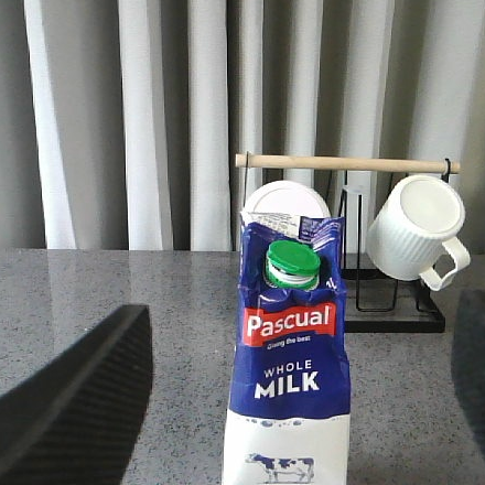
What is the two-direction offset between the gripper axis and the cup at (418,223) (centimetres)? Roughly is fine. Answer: The in-plane displacement from the gripper axis to the cup at (418,223) amounts to 11 centimetres right and 14 centimetres down.
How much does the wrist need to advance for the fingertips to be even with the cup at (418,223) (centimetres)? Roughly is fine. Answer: For the fingertips to be even with the cup at (418,223), the arm must advance 39 centimetres.
